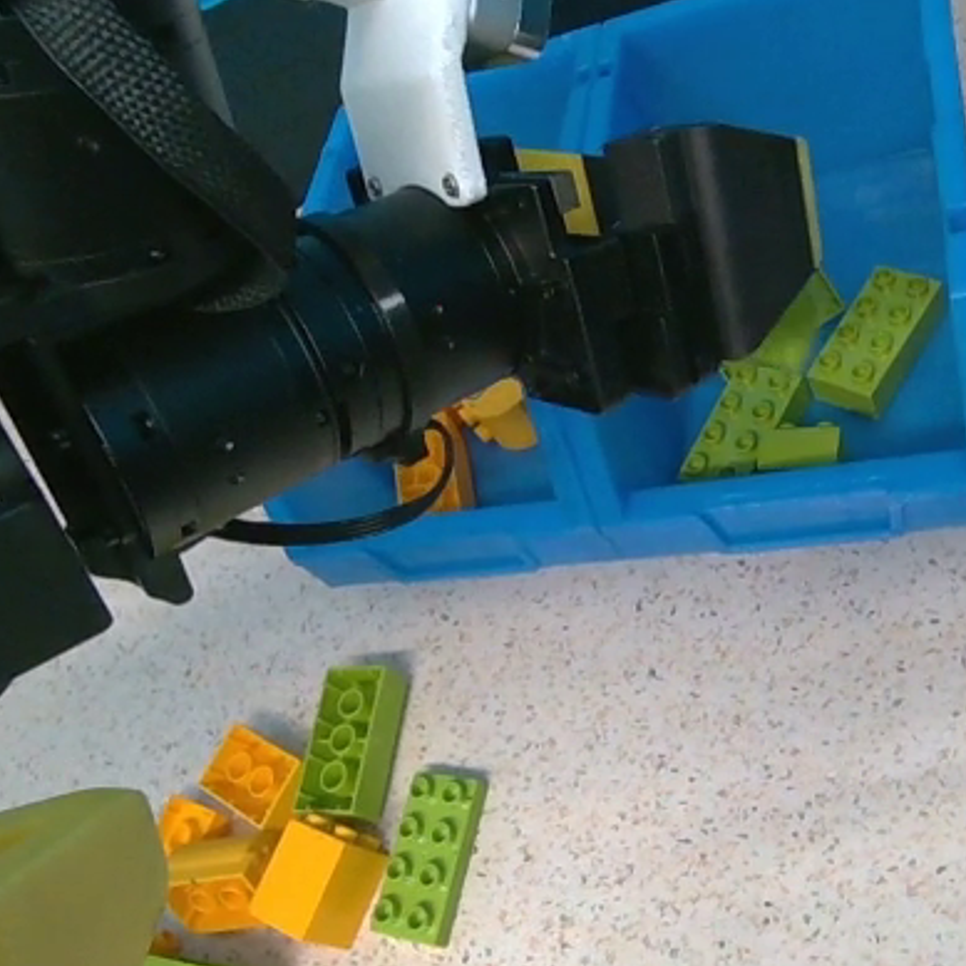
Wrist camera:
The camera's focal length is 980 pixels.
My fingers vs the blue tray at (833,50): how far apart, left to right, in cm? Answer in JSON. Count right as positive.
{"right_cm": 9.2}

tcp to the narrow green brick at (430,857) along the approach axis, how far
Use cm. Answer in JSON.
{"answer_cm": 21.0}

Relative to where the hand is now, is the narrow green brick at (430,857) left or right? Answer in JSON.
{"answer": "left"}

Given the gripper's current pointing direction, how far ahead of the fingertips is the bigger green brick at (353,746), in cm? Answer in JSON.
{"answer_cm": 25.2}

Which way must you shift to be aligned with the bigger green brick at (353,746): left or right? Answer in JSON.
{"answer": "left"}

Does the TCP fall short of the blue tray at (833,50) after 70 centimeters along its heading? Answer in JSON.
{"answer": false}

